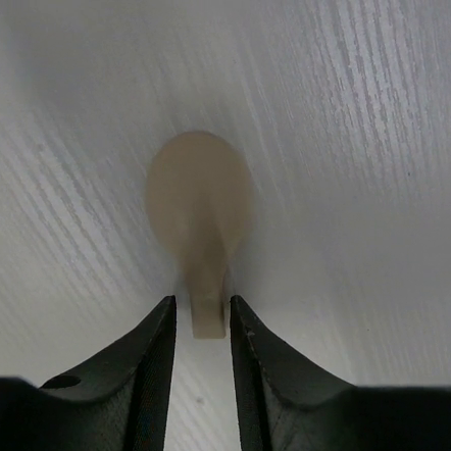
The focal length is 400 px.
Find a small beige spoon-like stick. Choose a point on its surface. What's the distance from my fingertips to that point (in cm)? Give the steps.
Where the fingertips would meet: at (201, 302), depth ≈ 14.9 cm
Small beige spoon-like stick: at (198, 189), depth ≈ 12.9 cm
Forward = object depth - fingertip depth = 12.9 - 14.9 = -2.0 cm
Right of the fingertips ≈ 0.0 cm
Down from the fingertips ≈ -3.9 cm
Total distance = sqrt(forward^2 + right^2 + down^2) = sqrt((-2.0)^2 + 0.0^2 + (-3.9)^2) = 4.4 cm
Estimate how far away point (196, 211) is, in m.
0.13
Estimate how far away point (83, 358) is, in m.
0.17
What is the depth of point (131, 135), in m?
0.12
